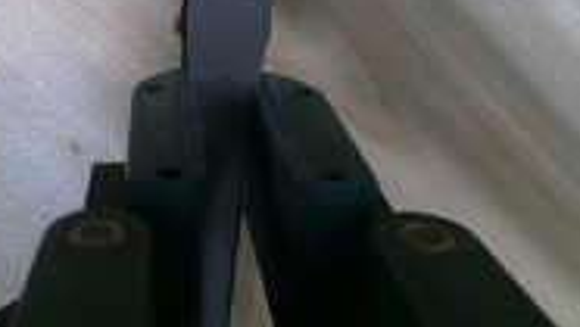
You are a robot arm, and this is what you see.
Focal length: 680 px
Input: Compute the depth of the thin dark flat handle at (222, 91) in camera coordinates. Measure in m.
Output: About 0.093 meters.
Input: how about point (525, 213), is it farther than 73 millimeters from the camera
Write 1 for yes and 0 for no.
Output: 1
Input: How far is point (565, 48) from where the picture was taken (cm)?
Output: Approximately 12.1 centimeters.
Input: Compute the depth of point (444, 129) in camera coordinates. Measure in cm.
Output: Close to 12.2 centimeters.
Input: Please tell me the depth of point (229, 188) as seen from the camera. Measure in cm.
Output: The camera is 9.8 centimeters from point (229, 188).
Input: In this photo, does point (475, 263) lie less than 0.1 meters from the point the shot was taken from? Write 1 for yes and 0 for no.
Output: 1
